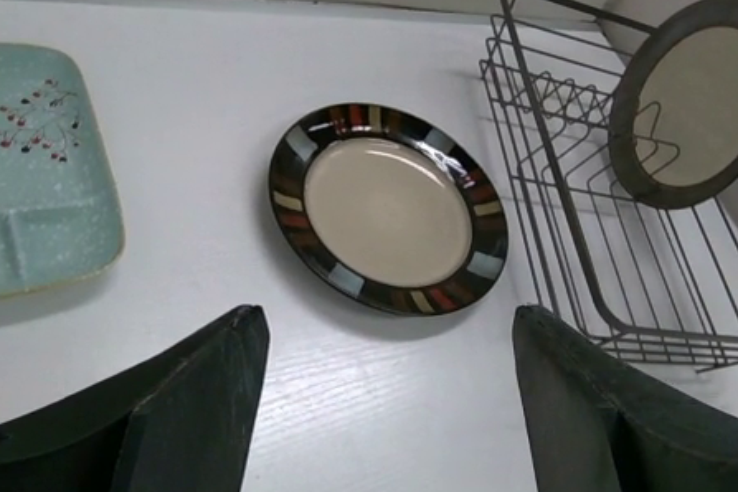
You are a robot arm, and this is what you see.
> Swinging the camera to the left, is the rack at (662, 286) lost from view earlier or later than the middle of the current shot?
earlier
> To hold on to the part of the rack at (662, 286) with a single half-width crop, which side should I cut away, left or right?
left
